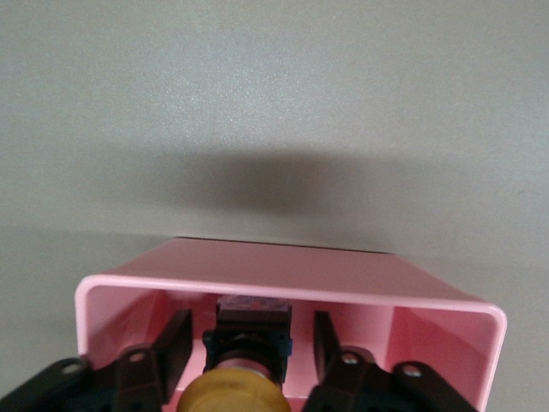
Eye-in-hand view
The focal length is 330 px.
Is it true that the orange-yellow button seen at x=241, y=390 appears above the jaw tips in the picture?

No

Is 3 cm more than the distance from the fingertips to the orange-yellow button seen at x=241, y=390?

No

